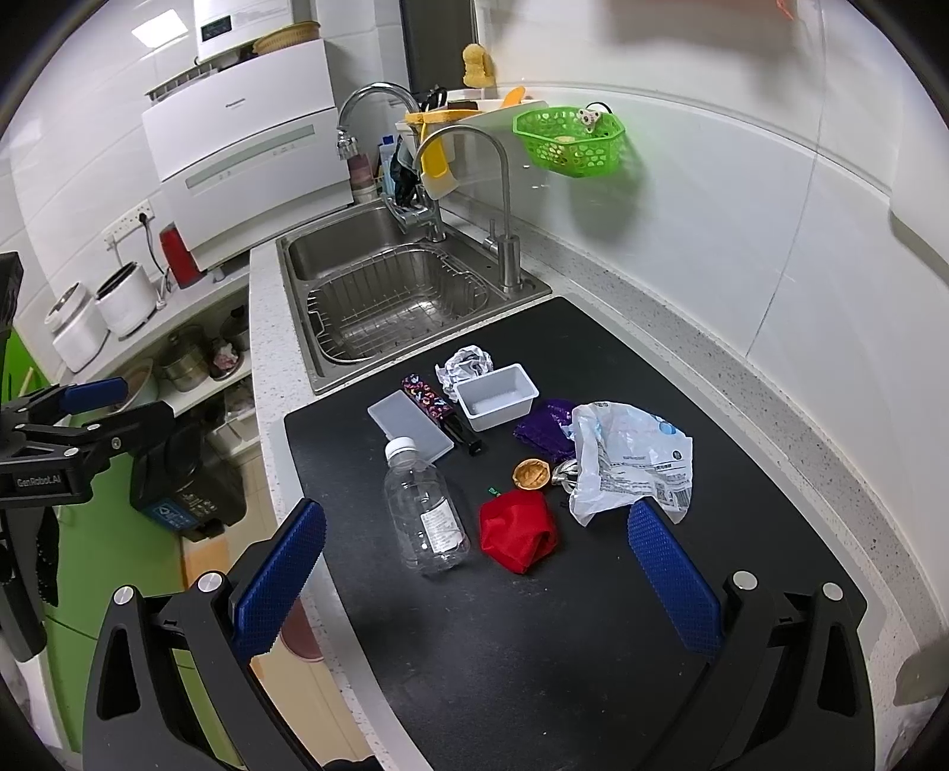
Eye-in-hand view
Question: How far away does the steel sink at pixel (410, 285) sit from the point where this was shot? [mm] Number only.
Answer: 771

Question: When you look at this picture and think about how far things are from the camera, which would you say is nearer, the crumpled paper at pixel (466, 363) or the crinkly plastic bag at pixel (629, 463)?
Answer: crinkly plastic bag

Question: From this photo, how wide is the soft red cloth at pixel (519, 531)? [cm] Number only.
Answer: 6.4

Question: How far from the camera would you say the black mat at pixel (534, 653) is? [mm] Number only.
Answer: 244

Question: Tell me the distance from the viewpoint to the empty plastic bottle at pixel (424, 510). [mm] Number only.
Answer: 314

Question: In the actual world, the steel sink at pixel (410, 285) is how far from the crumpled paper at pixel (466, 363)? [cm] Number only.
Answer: 45.2

